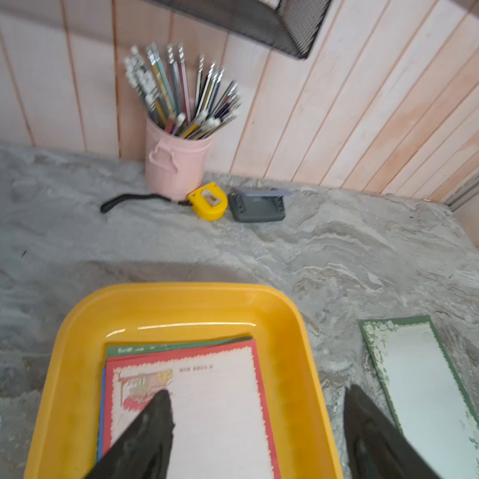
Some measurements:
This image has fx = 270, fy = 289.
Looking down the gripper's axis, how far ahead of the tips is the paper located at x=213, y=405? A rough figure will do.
5 in
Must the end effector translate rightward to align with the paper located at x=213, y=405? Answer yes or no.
no
